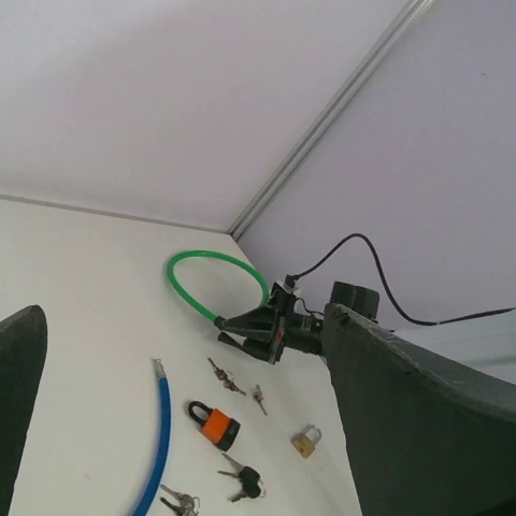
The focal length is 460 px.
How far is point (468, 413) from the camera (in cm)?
7.2
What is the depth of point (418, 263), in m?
0.859
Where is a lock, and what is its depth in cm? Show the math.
Position in the image: (219, 427)
Endpoints: (187, 408), (235, 439)
Span in the image = √((235 − 187)² + (439 − 408)²) = 57 px
Actual span ≈ 7.2 cm
Depth = focal length × actual span / span in the image = 460 × 7.2 / 57 = 58.1 cm
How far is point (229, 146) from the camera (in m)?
0.921
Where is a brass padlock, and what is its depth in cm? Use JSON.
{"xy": [305, 441], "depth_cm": 68.9}
